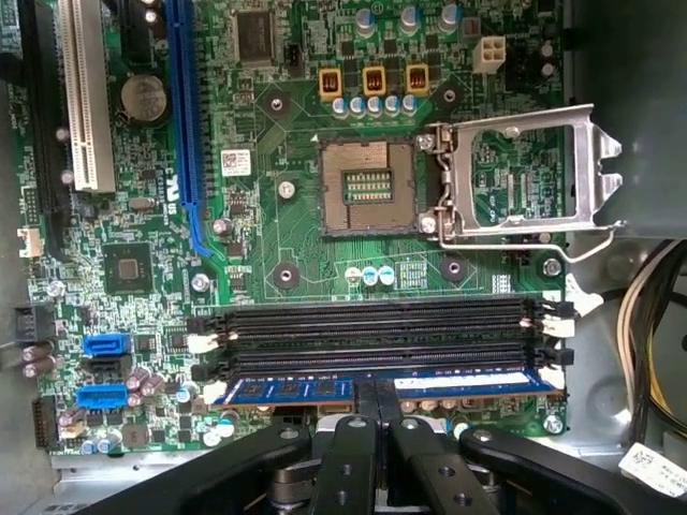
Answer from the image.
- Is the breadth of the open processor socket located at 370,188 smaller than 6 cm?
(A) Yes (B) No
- A
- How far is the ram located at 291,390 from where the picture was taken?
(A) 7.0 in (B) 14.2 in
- A
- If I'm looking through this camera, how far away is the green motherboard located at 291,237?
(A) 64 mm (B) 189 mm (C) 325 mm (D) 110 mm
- B
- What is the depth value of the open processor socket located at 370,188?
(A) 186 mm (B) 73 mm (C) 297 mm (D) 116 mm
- A
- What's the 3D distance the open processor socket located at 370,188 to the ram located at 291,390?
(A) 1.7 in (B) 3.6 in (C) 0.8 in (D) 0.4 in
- B
